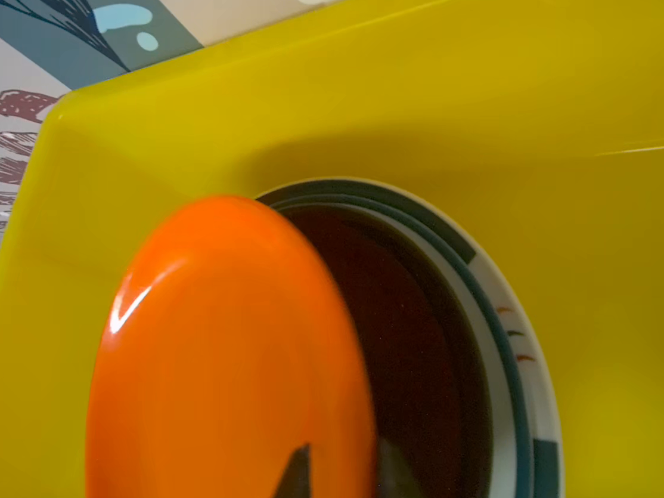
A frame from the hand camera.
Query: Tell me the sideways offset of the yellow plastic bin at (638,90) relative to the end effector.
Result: right by 9.8 centimetres
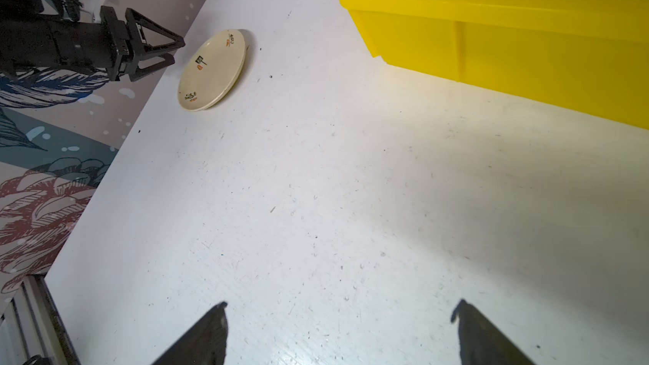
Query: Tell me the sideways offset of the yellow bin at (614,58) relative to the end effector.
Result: right by 15.2 centimetres
